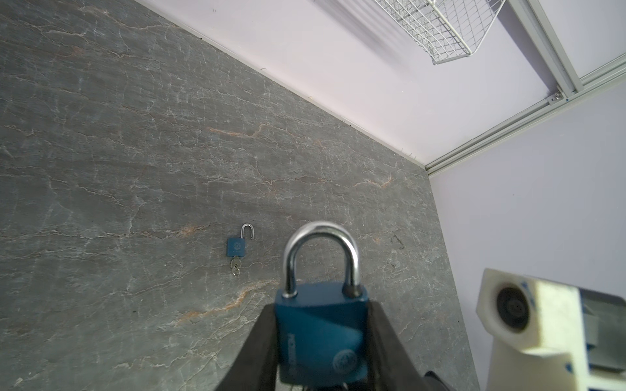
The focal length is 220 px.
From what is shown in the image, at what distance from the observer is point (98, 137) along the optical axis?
0.936ft

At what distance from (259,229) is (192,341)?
0.16 metres

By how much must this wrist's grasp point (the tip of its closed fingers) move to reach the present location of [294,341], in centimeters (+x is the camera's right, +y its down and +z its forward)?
(-0.8, 0.0, -1.4)

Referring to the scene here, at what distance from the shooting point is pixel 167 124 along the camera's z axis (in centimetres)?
34.0

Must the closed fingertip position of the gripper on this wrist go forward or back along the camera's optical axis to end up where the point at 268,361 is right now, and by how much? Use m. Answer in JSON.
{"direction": "back", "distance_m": 0.028}

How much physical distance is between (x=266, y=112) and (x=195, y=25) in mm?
209

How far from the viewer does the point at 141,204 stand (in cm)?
28.4

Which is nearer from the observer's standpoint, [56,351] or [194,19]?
[56,351]

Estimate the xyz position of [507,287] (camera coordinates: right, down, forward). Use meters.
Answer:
(0.104, 0.048, 0.120)

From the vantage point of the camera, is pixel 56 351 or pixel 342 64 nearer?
pixel 56 351

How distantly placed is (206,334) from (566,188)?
80.8 cm

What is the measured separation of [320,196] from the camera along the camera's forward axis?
1.514ft

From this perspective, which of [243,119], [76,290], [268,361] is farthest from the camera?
[243,119]

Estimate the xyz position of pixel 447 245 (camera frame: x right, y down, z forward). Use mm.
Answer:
(409, 156, 692)

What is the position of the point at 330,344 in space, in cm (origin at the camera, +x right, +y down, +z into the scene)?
(0.4, 4.5, 7.0)

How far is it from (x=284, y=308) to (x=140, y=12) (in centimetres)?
54.4

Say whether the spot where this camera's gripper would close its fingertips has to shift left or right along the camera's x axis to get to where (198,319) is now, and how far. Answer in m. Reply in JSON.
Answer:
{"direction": "left", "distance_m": 0.146}

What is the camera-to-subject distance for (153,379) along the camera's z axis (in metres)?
0.23

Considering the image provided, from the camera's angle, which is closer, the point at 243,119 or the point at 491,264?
the point at 243,119

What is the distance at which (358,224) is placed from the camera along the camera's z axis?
1.623 ft

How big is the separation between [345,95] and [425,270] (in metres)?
0.48

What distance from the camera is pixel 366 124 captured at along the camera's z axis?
0.66 metres

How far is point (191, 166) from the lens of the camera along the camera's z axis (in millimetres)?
338

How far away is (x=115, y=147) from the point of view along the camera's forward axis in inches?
11.47

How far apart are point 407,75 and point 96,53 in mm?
597

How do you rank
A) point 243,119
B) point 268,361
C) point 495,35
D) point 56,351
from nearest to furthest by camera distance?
point 268,361 < point 56,351 < point 243,119 < point 495,35

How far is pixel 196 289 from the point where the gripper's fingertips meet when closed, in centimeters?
25.2
